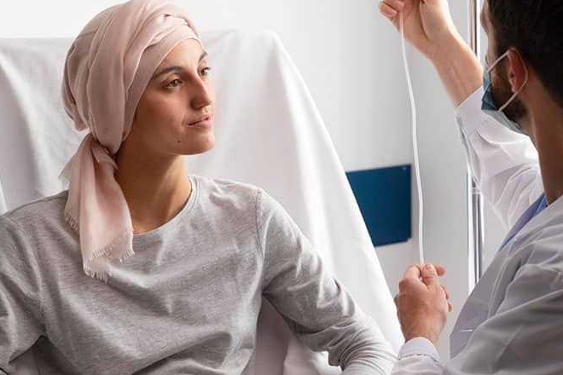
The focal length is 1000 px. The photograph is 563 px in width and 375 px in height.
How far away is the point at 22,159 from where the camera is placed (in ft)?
6.29

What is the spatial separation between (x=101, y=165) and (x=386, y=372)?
0.63 metres

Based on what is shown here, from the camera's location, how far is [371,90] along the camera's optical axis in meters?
3.11

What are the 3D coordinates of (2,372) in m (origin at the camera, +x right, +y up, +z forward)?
(-0.46, -0.30, 1.66)

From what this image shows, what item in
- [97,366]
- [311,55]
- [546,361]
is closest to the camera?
[546,361]

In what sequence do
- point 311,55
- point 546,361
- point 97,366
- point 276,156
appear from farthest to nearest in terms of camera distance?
point 311,55 → point 276,156 → point 97,366 → point 546,361

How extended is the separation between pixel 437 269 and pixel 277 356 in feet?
1.61

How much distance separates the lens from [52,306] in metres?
1.68

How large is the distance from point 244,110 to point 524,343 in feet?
3.59

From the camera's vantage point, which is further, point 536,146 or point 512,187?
point 512,187

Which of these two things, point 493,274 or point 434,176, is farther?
point 434,176

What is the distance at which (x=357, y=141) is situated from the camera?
3088 millimetres

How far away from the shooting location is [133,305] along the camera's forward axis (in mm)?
1728

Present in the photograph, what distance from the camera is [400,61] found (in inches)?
124

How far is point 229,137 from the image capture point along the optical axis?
2086 millimetres

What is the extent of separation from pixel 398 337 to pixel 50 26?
3.79ft

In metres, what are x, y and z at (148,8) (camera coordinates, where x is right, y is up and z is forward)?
(-0.23, 0.31, 1.74)

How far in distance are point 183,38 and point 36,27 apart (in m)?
0.81

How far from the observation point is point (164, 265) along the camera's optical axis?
1.76 m

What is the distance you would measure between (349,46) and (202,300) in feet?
4.82

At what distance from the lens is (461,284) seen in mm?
3184

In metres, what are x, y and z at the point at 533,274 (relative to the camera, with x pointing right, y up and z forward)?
(0.29, -0.10, 1.13)

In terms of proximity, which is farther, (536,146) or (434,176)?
(434,176)
